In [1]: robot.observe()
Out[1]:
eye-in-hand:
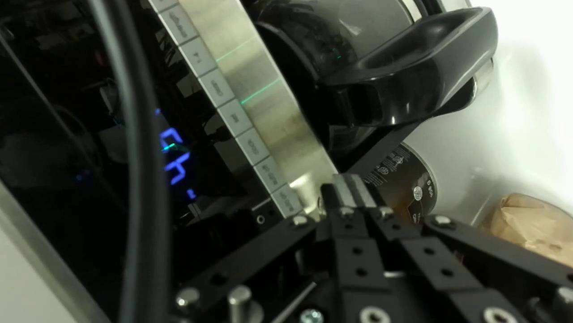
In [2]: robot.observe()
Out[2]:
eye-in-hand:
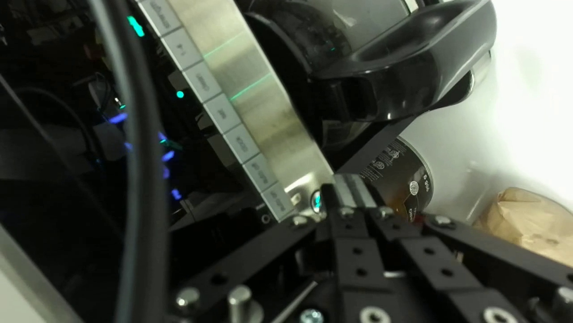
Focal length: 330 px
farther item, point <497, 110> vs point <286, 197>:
point <497, 110>
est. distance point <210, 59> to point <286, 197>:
7.4 centimeters
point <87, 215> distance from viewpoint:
12.2 centimeters
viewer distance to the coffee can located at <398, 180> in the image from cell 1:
42.9 centimeters
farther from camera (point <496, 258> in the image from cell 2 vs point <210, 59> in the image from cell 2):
point <210, 59> in the image from cell 2
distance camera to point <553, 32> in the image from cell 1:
28.5 centimeters
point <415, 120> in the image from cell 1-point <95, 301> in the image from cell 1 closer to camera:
point <95, 301> in the image from cell 1
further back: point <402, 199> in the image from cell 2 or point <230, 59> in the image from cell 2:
point <402, 199> in the image from cell 2
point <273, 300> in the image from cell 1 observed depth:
10.6 centimeters
